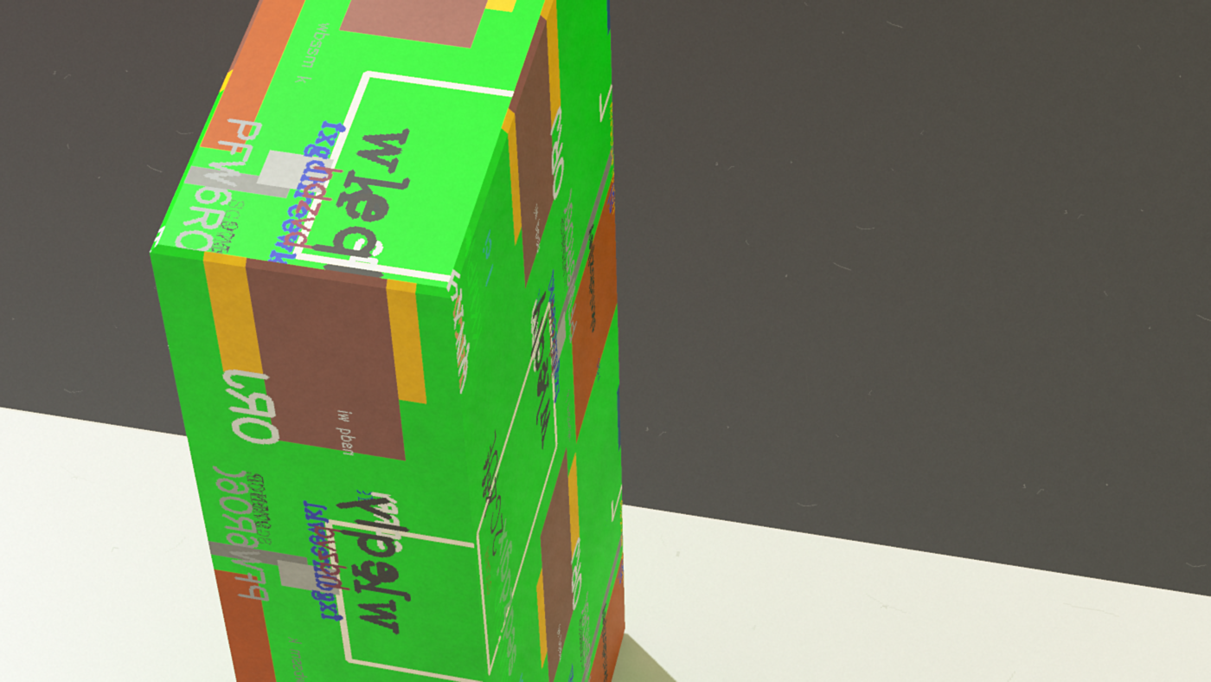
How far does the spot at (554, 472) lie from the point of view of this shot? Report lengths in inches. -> 17 inches
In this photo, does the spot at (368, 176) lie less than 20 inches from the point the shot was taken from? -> yes
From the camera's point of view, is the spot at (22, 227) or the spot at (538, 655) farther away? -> the spot at (22, 227)
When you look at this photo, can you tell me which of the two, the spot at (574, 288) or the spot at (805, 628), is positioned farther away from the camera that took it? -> the spot at (805, 628)
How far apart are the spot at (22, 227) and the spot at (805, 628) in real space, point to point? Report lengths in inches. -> 43 inches
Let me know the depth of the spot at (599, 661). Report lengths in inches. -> 20 inches
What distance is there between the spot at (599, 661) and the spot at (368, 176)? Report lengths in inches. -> 7 inches
